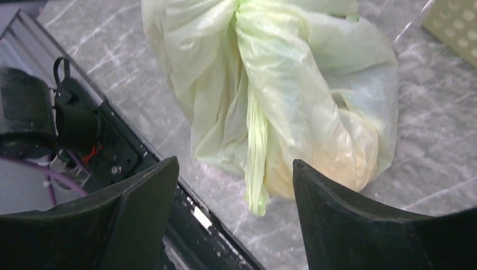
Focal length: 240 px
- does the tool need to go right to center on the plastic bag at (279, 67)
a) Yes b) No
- a
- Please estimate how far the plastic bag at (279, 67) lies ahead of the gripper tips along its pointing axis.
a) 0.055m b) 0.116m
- a
